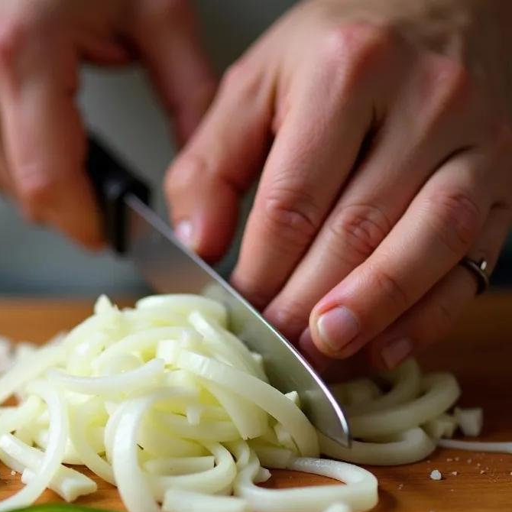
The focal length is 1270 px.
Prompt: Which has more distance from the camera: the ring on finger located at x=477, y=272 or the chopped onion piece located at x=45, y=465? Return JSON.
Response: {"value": "ring on finger"}

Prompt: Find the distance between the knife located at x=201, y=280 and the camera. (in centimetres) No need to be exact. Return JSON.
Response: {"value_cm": 43}

